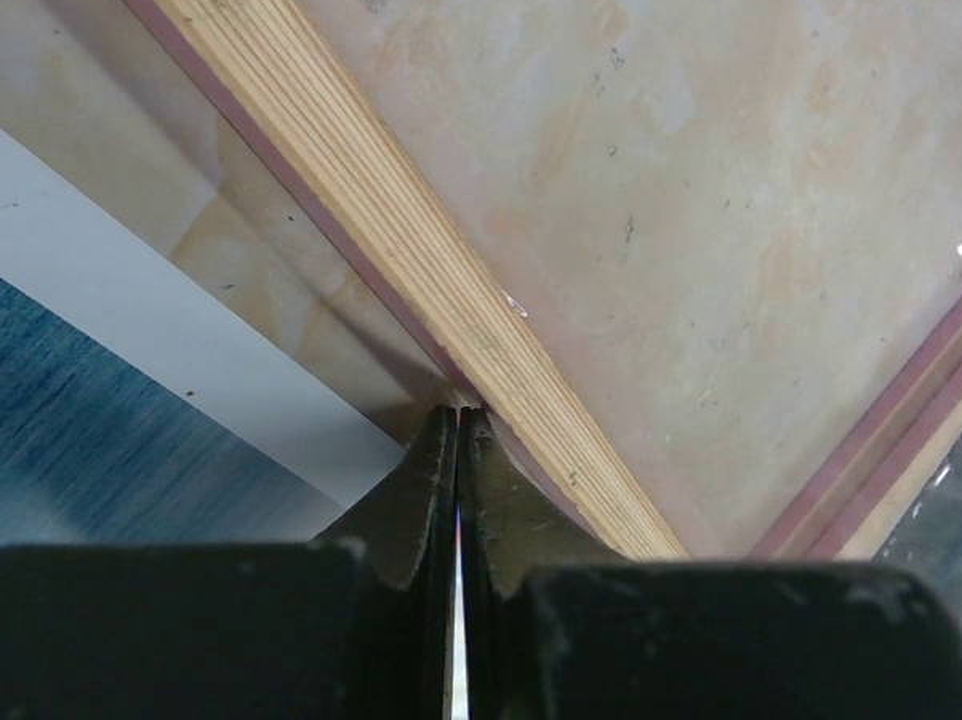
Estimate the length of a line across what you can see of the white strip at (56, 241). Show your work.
Actual size: about 1.6 cm
Endpoints: (19, 289), (88, 201)
Apparent size = sqrt((88 - 19)^2 + (289 - 201)^2) = 112 px
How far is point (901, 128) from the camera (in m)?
0.209
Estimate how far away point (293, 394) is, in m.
0.129
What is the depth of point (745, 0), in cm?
16.0
